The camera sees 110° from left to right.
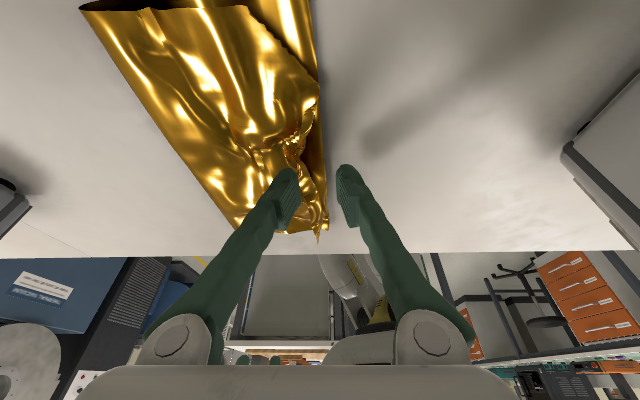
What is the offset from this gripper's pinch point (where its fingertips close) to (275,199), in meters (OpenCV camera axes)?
(-0.026, 0.011, -0.037)

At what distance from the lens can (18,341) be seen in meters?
1.175

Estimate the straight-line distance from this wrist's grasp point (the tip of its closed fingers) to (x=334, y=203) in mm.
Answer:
70

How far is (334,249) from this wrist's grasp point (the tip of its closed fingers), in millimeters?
174

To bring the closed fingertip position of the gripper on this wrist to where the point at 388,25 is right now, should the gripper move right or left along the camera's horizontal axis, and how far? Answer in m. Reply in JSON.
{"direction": "right", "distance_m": 0.038}

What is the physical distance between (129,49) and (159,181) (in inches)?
5.19

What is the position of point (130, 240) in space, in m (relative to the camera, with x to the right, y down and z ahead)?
(-0.260, 0.056, 0.312)

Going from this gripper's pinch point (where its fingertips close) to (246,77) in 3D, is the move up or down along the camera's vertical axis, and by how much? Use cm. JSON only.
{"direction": "up", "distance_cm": 6.0}

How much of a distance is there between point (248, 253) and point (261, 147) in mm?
92

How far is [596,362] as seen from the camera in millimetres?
1786

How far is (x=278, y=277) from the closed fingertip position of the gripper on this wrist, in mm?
1678

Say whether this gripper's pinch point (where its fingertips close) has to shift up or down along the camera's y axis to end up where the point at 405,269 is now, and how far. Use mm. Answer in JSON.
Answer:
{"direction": "down", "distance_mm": 38}

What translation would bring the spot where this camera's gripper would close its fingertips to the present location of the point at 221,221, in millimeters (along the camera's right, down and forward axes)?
(-116, 37, 96)

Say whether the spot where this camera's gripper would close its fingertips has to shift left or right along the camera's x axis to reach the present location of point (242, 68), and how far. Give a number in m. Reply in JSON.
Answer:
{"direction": "left", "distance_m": 0.042}

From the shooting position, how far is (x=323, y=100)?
15.3 centimetres

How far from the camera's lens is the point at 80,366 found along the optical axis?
1.507 m

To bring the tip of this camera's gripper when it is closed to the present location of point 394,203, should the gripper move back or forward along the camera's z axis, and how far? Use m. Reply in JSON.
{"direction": "forward", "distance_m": 0.065}

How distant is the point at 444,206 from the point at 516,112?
0.110m

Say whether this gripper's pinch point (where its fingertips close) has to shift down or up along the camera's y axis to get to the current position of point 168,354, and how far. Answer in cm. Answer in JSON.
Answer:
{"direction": "down", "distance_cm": 5.5}

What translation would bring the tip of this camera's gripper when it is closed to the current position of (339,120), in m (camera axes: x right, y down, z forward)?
(0.016, -0.047, -0.011)
